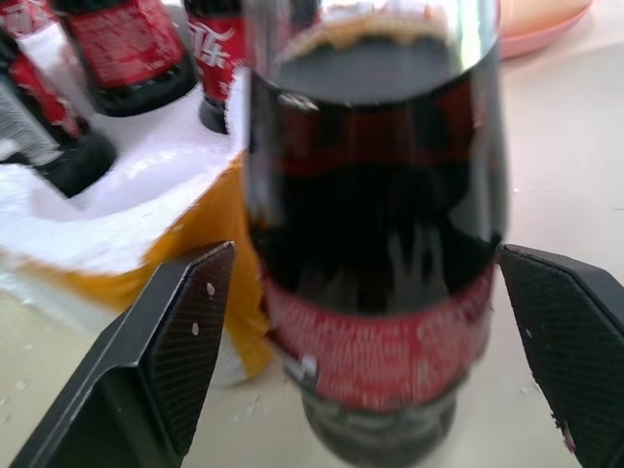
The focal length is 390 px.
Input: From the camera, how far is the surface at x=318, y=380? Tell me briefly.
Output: Looks like 8.1 cm.
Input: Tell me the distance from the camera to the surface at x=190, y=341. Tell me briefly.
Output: Looks like 7.0 cm.
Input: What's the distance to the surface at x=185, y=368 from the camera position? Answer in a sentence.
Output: I'd estimate 6.8 cm.
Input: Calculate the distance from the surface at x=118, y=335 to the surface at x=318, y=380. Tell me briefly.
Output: Roughly 4.1 cm in a straight line.
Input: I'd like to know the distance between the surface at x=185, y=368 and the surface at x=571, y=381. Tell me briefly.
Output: roughly 7.0 cm
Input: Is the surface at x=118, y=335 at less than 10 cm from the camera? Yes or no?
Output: yes
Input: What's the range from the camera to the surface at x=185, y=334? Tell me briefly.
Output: 6.8 cm from the camera.
